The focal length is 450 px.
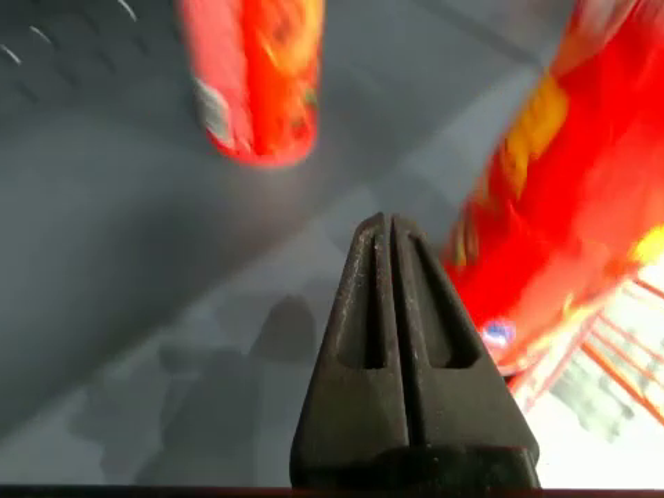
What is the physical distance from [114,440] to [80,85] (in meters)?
0.217

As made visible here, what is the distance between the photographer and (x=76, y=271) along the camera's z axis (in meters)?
0.222

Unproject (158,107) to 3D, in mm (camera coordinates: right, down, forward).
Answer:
(-109, -89, 288)

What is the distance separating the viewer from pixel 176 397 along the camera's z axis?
19.3cm

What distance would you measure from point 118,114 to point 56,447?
0.631 feet

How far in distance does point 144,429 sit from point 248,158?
6.05 inches

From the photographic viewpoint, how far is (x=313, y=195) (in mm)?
261

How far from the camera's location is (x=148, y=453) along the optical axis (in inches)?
7.09

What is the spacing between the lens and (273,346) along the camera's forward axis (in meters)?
0.209

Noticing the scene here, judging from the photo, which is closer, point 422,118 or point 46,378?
point 46,378

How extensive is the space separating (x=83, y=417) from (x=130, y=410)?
18mm

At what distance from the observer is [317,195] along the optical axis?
26.2 cm

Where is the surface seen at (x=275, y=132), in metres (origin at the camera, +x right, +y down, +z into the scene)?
(-0.031, -0.065, 0.253)

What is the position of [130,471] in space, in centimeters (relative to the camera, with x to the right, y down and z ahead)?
(-7.8, 8.7, 17.6)

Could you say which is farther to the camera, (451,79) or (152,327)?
(451,79)

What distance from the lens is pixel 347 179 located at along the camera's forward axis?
0.271m

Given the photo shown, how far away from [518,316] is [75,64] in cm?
29.0

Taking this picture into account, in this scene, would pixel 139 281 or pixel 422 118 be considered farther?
pixel 422 118

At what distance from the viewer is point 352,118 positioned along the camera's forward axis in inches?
11.90

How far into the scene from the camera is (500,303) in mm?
135

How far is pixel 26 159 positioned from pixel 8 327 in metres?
0.104
